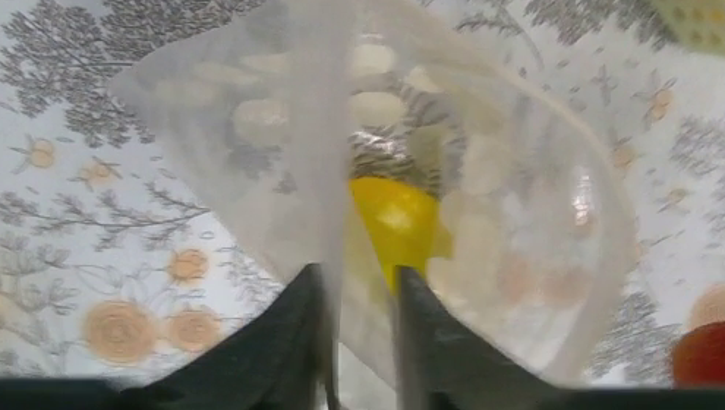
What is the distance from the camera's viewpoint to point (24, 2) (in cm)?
29.8

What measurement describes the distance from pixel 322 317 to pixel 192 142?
0.215 m

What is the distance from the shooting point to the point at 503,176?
34.0cm

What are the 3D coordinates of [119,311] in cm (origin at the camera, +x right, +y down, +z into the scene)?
(-13.4, 5.8, 34.8)

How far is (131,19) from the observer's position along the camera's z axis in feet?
0.999

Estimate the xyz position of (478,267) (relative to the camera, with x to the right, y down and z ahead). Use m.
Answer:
(0.065, 0.035, 0.353)

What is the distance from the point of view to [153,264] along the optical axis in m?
0.342

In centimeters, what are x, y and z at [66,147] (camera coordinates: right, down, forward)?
(-15.0, -2.9, 31.9)

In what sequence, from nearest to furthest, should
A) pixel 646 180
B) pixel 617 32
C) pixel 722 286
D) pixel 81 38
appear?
pixel 81 38, pixel 617 32, pixel 646 180, pixel 722 286

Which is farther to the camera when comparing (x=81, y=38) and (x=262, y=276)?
(x=262, y=276)

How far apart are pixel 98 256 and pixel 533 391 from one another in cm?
30.7

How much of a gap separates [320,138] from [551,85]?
0.126 m

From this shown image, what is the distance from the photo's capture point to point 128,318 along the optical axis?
35.0 centimetres

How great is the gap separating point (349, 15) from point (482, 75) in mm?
75

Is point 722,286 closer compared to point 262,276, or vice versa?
point 262,276

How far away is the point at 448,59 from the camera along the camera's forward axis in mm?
321

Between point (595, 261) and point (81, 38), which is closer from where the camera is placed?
point (81, 38)

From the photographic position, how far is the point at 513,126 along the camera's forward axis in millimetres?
333

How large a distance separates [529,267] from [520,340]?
0.148 ft

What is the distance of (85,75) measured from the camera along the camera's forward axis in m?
0.310

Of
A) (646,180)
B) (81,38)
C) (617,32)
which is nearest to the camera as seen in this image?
(81,38)

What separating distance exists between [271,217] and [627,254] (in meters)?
0.207

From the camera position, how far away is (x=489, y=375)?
82 mm
